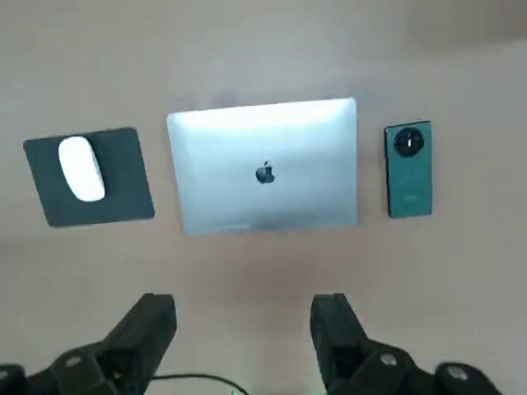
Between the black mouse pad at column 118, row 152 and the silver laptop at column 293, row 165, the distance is 30.2 centimetres.
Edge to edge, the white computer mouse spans 6.3 centimetres.
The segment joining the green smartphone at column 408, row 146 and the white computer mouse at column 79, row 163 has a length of 54.7 centimetres.
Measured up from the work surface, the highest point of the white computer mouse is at 2.1 centimetres.
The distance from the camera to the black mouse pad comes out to 54.7 centimetres.
